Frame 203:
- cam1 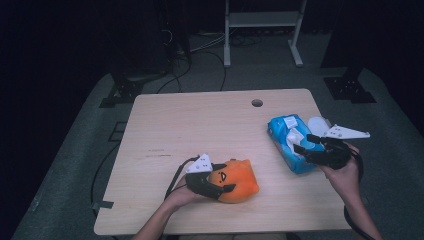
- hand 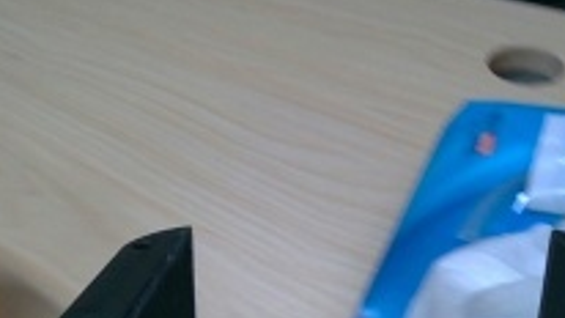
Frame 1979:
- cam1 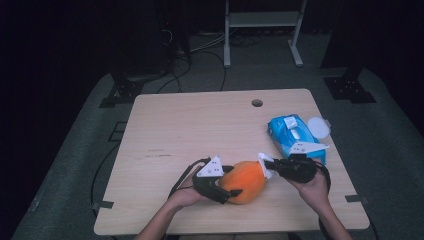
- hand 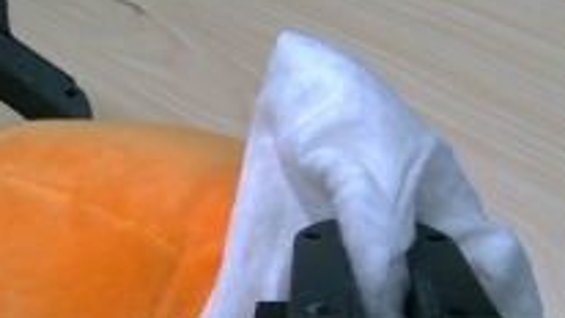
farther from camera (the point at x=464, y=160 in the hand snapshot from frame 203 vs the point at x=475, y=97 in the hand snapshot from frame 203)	the point at x=475, y=97 in the hand snapshot from frame 203
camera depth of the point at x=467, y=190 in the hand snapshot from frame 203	0.209 meters
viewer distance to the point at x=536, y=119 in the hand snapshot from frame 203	0.223 meters
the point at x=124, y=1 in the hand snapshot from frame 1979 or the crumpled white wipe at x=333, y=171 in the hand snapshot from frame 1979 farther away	the point at x=124, y=1 in the hand snapshot from frame 1979
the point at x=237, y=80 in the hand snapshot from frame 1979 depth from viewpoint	0.329 meters
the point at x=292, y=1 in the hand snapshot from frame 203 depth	0.494 meters
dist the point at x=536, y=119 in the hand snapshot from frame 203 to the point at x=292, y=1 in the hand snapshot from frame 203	0.305 meters
